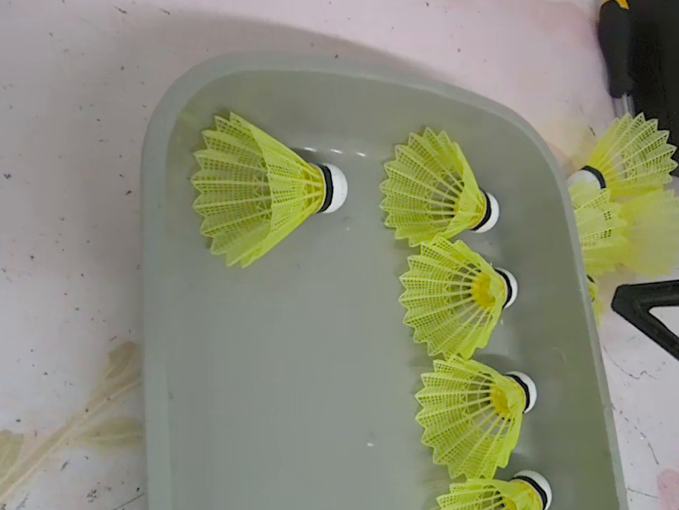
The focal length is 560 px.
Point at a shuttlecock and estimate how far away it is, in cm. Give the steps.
Location: (260, 190)
Opposite edges: (225, 257), (284, 147)
Span in the image = sqrt((284 - 225)**2 + (257 - 147)**2) = 125 px
Real span ~ 5.9 cm
Depth = focal length * real span / span in the image = 560 * 5.9 / 125 = 26.4 cm
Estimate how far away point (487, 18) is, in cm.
43.4
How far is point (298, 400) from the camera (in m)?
0.294
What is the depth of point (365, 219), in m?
0.334
